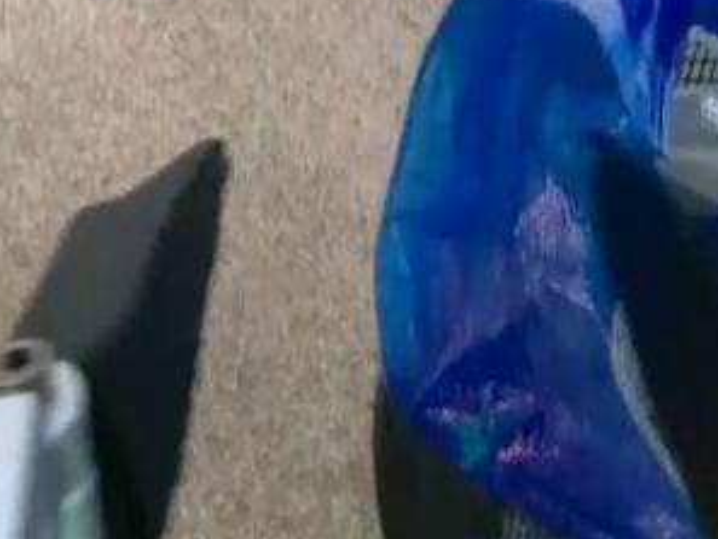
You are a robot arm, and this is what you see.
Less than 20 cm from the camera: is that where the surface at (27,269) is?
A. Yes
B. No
B
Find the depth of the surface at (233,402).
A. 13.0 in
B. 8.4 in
A
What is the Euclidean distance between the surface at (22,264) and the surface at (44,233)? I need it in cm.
1.3 cm
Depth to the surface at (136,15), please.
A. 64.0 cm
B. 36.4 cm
B
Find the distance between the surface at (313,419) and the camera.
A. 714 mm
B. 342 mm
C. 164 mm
B
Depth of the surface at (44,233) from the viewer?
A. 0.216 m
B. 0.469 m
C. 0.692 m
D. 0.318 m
D
